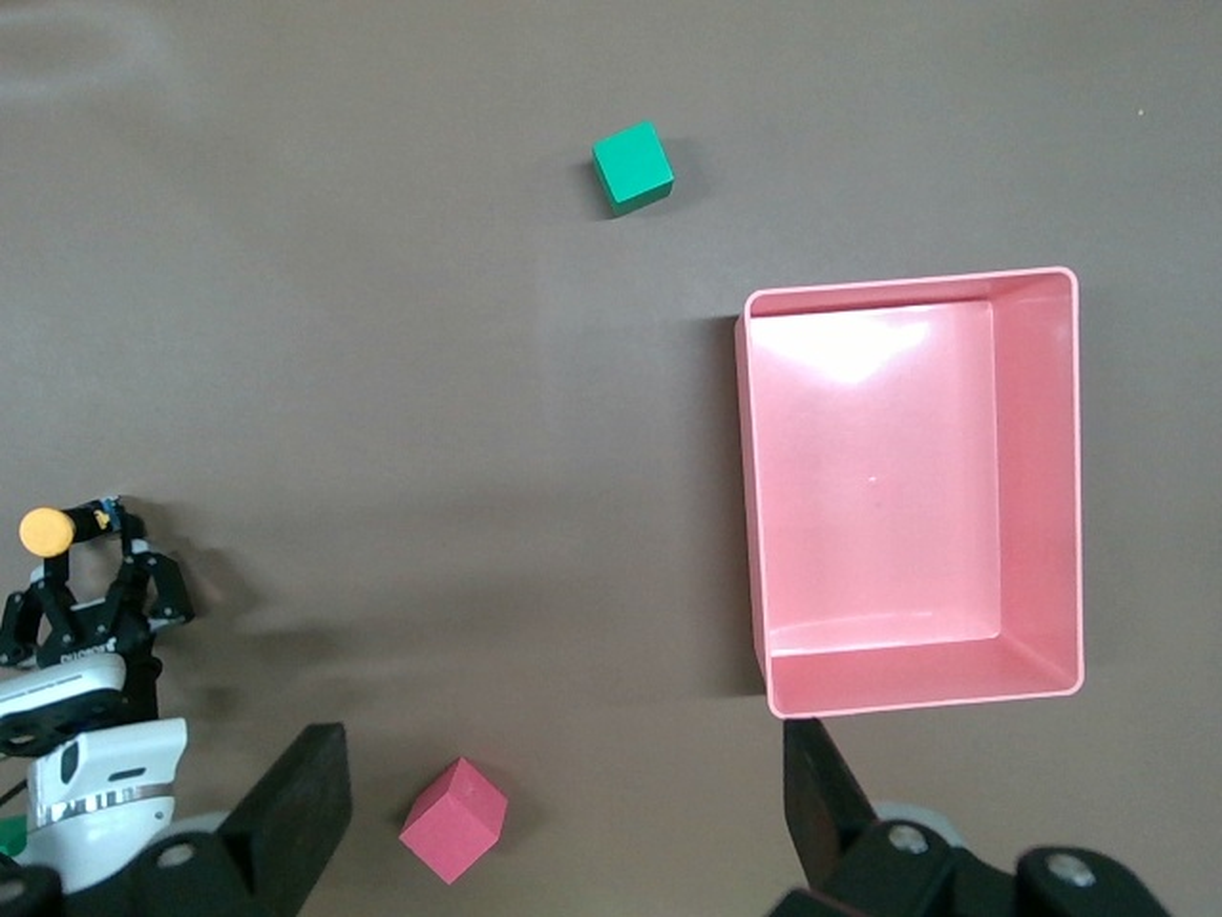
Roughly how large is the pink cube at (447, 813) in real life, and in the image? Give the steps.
Real size ≈ 7.1 cm
Opposite edges: (425, 791), (484, 850)
Size in the image = sqrt((484 - 425)^2 + (850 - 791)^2) = 83 px
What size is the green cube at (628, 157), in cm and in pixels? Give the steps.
Real size ≈ 5.7 cm
Opposite edges: (618, 131), (647, 202)
Size in the image = sqrt((647 - 618)^2 + (202 - 131)^2) = 77 px
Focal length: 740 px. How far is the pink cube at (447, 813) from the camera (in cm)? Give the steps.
Distance = focal length * real size / size in the image = 740 * 7.1 / 83 = 63.3 cm
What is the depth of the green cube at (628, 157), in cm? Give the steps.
Distance = focal length * real size / size in the image = 740 * 5.7 / 77 = 54.8 cm
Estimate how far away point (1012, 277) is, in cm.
53.9
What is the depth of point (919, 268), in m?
0.620
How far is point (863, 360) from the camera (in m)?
0.625
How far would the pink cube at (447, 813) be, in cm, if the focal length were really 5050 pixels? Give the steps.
Distance = focal length * real size / size in the image = 5050 * 7.1 / 83 = 432.0 cm
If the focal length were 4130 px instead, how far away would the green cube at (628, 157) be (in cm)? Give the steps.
Distance = focal length * real size / size in the image = 4130 * 5.7 / 77 = 305.7 cm
